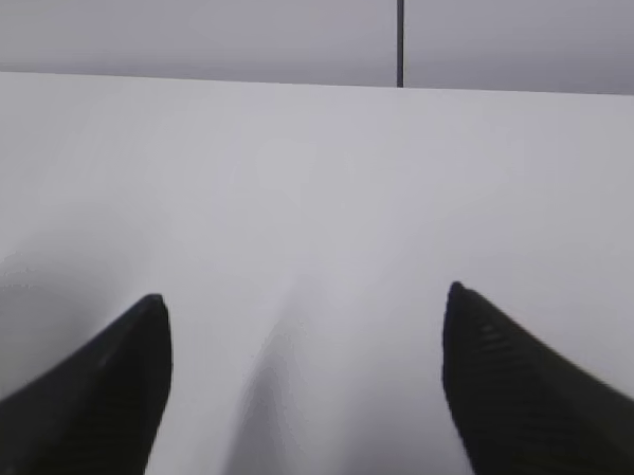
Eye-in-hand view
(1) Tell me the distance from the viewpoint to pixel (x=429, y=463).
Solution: 158 millimetres, roughly.
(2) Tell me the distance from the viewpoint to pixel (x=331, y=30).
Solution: 344 millimetres, roughly.
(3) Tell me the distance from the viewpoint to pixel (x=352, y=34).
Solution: 343 millimetres, roughly.
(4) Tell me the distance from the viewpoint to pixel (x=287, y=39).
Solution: 355 millimetres, roughly.
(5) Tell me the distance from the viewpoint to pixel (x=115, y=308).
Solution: 215 millimetres, roughly.
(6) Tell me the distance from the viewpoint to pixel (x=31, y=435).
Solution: 68 millimetres, roughly.
